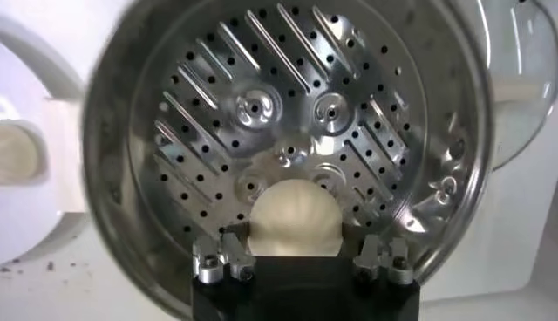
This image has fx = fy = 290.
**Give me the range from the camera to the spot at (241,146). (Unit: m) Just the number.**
0.264

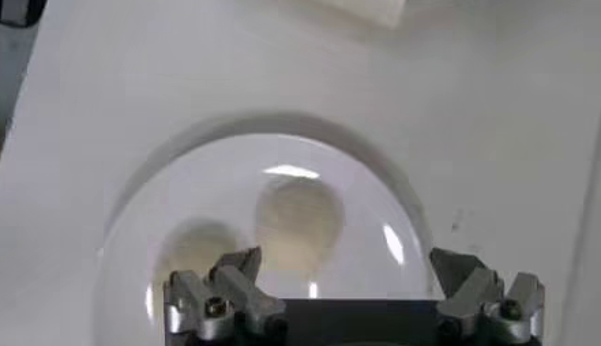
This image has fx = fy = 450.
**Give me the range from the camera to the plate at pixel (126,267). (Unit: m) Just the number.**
0.416

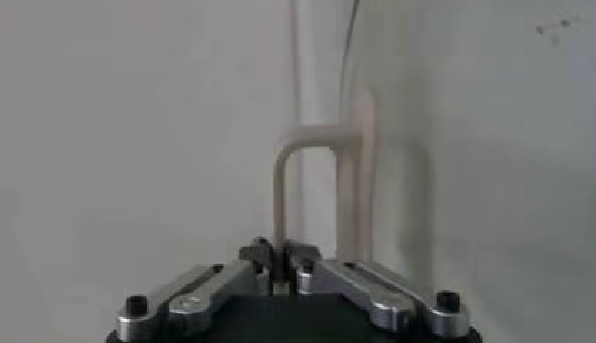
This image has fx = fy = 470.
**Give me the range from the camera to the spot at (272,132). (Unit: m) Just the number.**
0.612

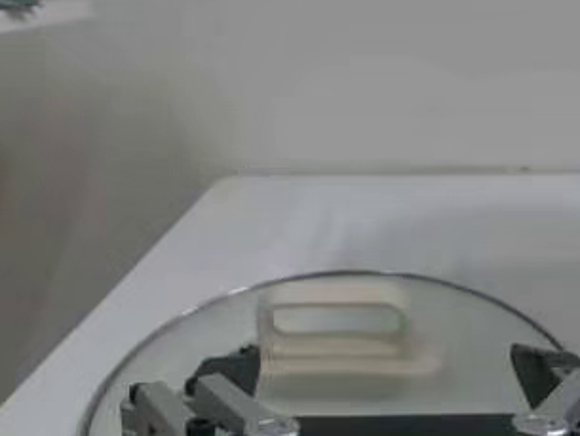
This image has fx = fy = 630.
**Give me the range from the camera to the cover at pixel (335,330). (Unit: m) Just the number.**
0.342

